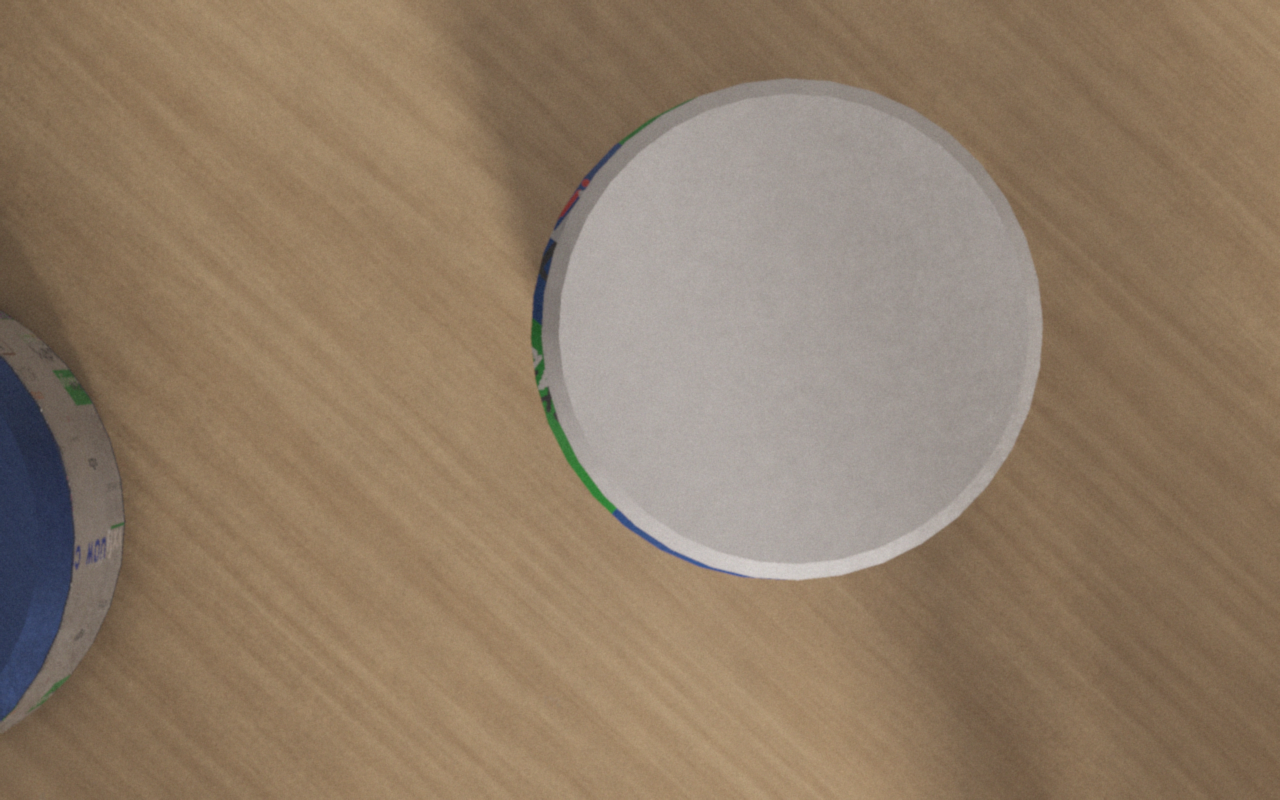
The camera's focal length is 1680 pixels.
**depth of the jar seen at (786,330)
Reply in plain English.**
In camera coordinates, the jar seen at (786,330) has a depth of 0.185 metres.

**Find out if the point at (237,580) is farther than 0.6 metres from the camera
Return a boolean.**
False

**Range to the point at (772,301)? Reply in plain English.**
The range from the camera to the point at (772,301) is 0.185 metres.

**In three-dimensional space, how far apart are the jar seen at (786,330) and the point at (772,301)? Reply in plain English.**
Going straight from the jar seen at (786,330) to the point at (772,301) covers 0.004 metres.

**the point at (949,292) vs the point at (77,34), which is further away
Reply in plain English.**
Looking at the point at (949,292) and the point at (77,34), the one further back is the point at (77,34).

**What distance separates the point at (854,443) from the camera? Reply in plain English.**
The point at (854,443) appears at a camera distance of 0.186 metres.

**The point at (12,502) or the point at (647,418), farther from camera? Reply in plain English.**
When the point at (12,502) and the point at (647,418) are compared by camera distance, the farther is the point at (12,502).

